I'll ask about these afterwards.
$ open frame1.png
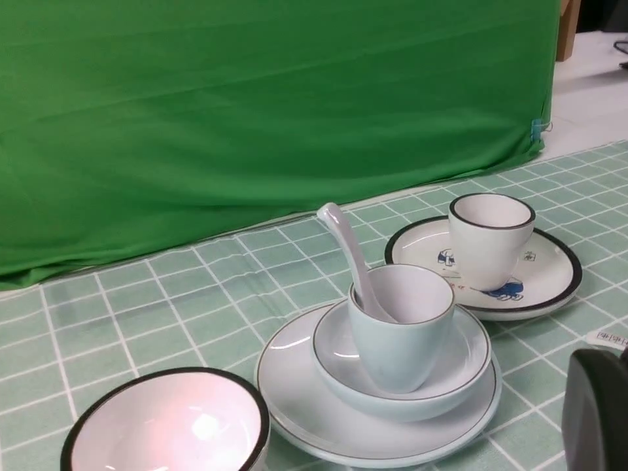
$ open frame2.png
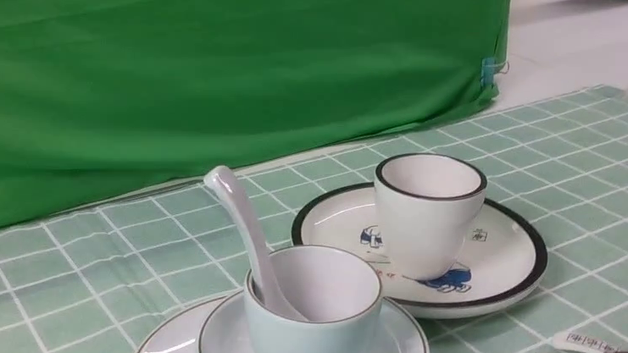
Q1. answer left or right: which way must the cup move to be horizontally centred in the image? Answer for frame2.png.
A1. left

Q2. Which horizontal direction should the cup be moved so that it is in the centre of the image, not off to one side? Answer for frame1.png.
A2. left

